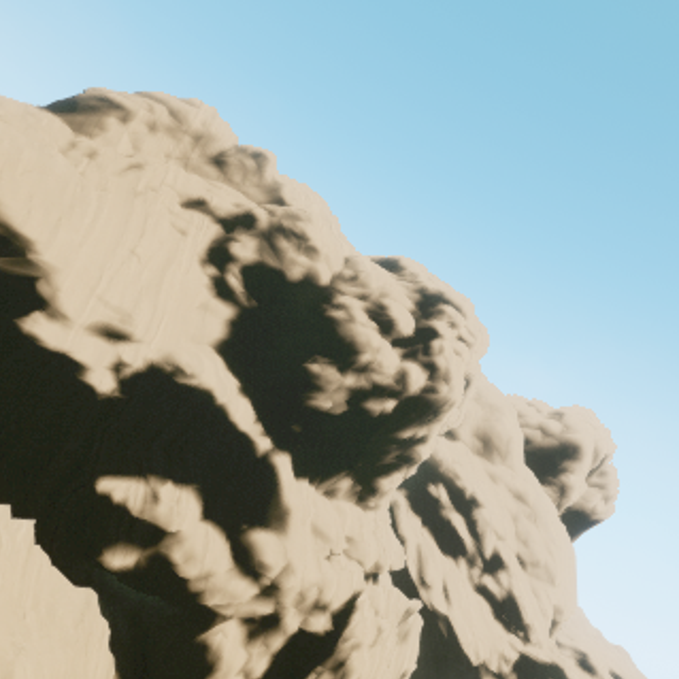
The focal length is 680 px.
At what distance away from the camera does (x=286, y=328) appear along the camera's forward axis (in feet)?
149

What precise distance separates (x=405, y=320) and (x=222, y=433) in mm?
14418

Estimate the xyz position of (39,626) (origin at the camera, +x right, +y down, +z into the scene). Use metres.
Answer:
(-10.98, 10.76, 28.00)

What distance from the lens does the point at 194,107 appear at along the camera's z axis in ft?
163

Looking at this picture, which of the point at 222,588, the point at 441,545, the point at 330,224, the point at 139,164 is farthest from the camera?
the point at 441,545

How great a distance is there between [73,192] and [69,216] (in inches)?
81.9

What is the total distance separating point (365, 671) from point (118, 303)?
76.5 feet

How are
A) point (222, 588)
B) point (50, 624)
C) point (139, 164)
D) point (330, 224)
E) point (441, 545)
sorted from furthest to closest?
point (441, 545) → point (330, 224) → point (139, 164) → point (222, 588) → point (50, 624)

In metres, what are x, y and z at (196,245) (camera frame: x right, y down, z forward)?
(-8.53, -5.91, 44.14)

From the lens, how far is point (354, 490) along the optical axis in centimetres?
4330

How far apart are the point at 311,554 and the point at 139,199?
23258 mm

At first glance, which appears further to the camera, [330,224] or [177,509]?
[330,224]

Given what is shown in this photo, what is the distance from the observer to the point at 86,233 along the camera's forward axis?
37.0 m

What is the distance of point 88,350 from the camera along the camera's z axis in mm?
35877

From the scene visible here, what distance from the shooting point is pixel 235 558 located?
36.8 metres

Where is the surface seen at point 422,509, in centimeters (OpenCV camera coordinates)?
(818, 1593, 6401)

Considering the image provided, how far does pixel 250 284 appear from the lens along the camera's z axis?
45.6m

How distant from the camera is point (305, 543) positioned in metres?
38.6

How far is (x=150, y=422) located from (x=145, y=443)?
1.25 m

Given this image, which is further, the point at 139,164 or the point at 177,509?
the point at 139,164

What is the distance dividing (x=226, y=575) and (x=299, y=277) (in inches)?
769

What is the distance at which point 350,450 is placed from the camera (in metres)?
43.1

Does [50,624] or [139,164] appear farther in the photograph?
[139,164]
